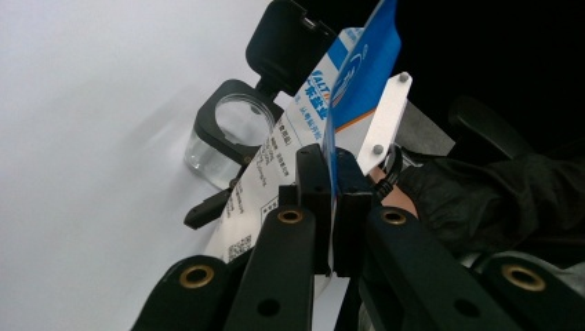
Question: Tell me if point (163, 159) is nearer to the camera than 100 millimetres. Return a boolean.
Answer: False

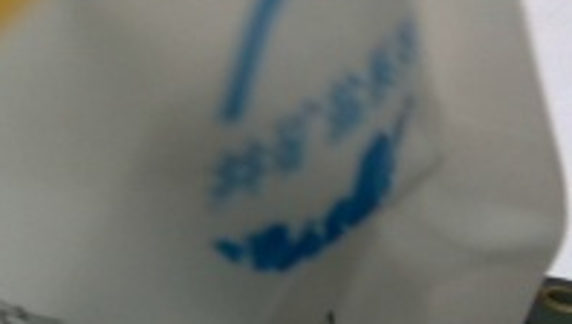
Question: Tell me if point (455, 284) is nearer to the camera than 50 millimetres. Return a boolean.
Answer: False

